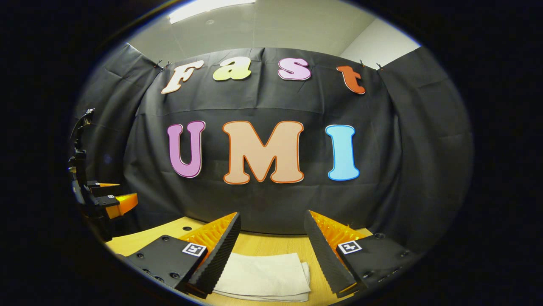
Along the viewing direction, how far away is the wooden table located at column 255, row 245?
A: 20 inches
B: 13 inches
A
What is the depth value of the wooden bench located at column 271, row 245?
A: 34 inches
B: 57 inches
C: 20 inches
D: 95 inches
C
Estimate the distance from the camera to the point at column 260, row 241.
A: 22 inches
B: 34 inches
A
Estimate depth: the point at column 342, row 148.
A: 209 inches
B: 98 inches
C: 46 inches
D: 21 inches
D
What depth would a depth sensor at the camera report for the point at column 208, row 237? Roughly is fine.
3 inches
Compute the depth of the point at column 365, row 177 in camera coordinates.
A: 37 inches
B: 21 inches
B
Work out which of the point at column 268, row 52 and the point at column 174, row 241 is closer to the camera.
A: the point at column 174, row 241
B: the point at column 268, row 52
A
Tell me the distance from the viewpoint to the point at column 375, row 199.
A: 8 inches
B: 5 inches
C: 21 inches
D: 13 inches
C
